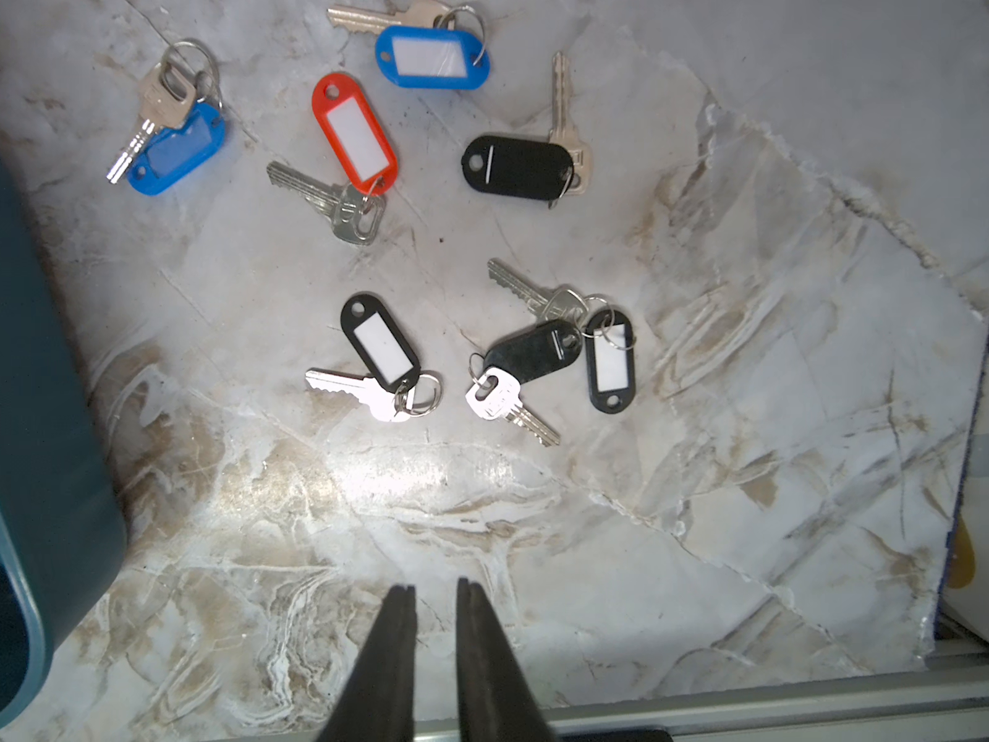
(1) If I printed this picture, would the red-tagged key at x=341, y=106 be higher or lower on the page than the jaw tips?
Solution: Higher.
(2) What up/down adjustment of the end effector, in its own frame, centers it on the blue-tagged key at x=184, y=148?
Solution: Up by 0.087 m.
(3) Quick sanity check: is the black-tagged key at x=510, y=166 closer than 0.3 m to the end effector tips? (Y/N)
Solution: Y.
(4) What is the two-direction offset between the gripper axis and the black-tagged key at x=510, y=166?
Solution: Right by 0.029 m; up by 0.081 m.
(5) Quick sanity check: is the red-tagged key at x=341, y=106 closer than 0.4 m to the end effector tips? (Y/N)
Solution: Y.
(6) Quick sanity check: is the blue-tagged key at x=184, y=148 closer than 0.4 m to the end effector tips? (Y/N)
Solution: Y.
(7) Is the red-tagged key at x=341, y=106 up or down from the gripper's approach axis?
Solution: Up.
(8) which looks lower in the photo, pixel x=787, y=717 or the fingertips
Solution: Pixel x=787, y=717.
